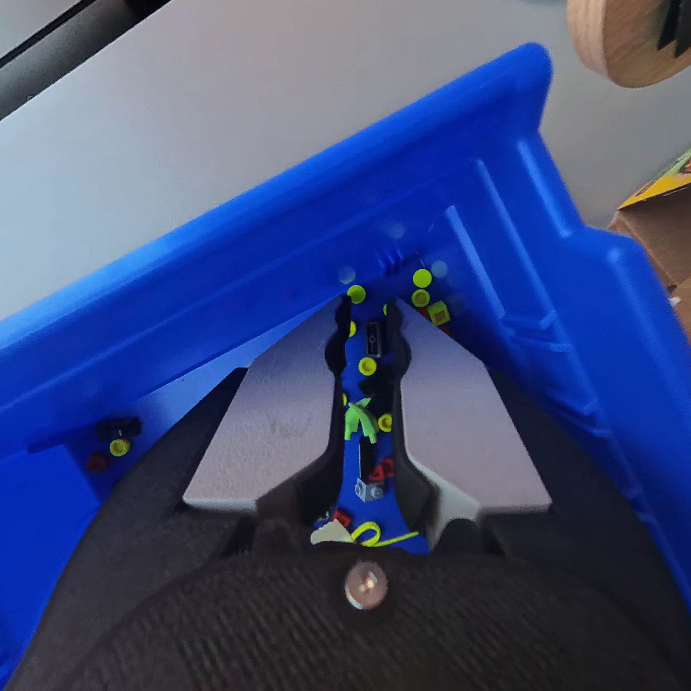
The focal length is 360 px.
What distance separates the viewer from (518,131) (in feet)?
0.202

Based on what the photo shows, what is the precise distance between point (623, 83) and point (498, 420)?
92 mm

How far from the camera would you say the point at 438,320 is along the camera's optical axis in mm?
149

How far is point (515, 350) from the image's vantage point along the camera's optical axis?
0.105m

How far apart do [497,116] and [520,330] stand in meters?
0.056

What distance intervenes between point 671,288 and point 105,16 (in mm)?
270

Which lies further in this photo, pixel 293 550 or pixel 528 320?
pixel 528 320

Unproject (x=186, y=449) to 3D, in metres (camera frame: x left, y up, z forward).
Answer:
(0.032, -0.021, 0.077)

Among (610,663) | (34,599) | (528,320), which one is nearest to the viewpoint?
(610,663)

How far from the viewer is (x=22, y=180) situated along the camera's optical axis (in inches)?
6.58

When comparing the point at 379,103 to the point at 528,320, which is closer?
the point at 528,320

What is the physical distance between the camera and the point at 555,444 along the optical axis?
72 mm

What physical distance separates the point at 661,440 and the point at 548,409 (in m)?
0.037

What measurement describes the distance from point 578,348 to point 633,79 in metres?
0.073

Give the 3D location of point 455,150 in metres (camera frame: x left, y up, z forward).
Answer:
(-0.021, 0.037, 0.065)

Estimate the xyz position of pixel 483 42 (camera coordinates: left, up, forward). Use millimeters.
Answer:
(-59, 127, 143)

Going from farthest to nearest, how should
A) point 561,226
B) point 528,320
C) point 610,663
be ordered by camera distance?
point 528,320, point 561,226, point 610,663

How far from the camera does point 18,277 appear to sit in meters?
0.173

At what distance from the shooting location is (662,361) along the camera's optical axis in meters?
0.056

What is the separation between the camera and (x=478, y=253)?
99 millimetres

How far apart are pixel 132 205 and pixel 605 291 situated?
7.15 inches

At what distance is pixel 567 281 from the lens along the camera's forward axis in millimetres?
68

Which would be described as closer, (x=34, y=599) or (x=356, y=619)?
(x=356, y=619)
